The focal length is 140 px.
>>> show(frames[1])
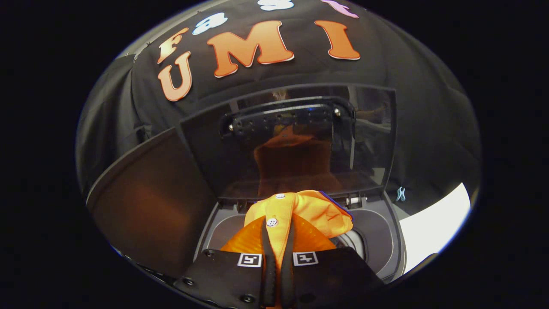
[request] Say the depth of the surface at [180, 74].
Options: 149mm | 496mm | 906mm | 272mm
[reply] 496mm
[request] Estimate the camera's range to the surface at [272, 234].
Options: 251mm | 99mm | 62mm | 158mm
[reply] 99mm
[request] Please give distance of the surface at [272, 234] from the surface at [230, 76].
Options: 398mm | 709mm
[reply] 709mm
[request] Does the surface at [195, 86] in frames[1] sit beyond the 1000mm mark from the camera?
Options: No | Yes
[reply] No
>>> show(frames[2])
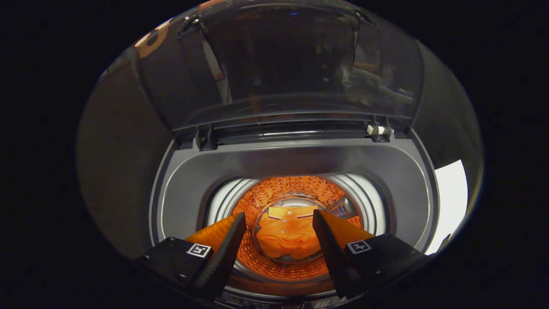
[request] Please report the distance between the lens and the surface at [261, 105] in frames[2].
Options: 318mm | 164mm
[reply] 164mm
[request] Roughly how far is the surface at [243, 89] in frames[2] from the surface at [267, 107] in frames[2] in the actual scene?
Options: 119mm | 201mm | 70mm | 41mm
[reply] 41mm
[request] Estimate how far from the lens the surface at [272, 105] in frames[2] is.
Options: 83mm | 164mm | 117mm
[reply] 164mm
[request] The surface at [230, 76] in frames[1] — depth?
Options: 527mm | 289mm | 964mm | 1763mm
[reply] 527mm
